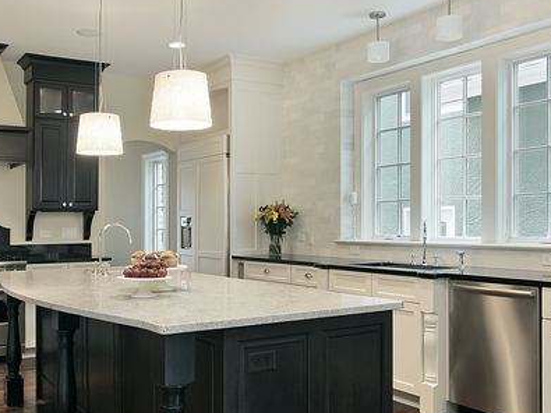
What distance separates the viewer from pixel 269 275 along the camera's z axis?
5.67 metres

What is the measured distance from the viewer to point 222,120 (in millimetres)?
6674

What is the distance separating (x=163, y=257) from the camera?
3.02m

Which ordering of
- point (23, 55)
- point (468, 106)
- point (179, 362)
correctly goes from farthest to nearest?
point (23, 55)
point (468, 106)
point (179, 362)

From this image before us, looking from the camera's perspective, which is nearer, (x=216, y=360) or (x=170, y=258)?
(x=216, y=360)

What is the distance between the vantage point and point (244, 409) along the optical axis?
2.23 metres

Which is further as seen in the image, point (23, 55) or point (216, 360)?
point (23, 55)

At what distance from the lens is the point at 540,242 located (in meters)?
4.44

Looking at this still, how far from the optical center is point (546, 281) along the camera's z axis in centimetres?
362

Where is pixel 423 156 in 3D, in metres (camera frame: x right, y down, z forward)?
(1.19, -0.39, 5.30)

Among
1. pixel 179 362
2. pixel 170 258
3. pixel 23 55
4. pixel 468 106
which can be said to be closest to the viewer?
pixel 179 362

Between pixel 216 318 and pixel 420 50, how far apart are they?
3711 millimetres

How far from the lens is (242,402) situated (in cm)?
223

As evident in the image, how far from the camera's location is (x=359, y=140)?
590 cm

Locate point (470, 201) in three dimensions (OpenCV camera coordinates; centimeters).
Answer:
(148, -3, 500)

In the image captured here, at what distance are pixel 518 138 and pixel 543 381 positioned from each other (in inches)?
70.5

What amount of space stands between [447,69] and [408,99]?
0.51 m

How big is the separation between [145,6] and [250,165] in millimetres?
2064

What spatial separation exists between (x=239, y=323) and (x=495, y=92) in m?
3.30

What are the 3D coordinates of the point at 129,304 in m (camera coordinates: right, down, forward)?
(-0.61, 0.41, 2.52)

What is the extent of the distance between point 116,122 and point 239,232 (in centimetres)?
281

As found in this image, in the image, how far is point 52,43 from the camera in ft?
18.6

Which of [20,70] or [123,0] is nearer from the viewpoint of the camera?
[123,0]
